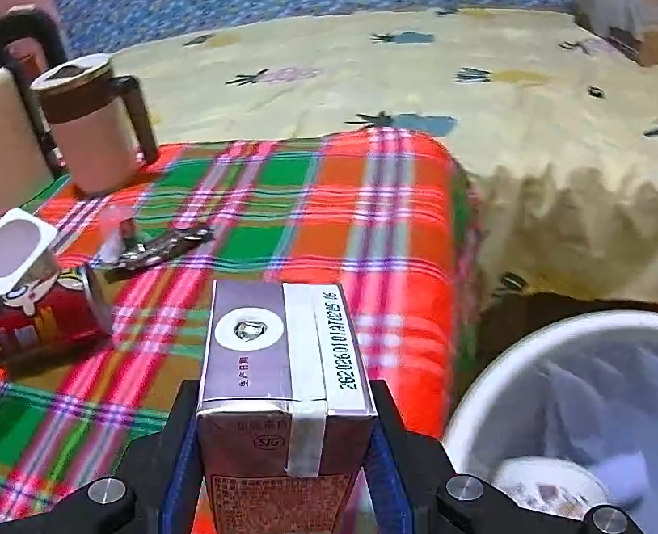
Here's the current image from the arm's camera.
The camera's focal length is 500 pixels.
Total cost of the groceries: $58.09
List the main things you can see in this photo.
Carton, mug, red can, plaid cloth, bed, trash bin
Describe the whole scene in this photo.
A gripper holds a purple-grey carton in front of a surface covered with a bright plaid cloth, where a mug, a red can and a few small items sit. Behind it is a bed with a pale yellow patterned sheet, and a white bin with a liner stands on the right.
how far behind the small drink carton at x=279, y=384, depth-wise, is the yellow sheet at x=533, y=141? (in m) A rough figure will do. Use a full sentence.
Relative to the camera, the yellow sheet at x=533, y=141 is deeper than the small drink carton at x=279, y=384 by 0.52 m.
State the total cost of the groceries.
The total cost of the groceries is $58.09.
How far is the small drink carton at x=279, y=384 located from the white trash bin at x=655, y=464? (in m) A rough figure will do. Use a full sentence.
The white trash bin at x=655, y=464 lies at a distance from the small drink carton at x=279, y=384 of about 0.31 m.
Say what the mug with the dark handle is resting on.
The plaid cloth
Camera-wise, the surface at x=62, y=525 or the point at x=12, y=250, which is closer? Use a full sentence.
The nearer to the camera, of the surface at x=62, y=525 and the point at x=12, y=250, is the surface at x=62, y=525.
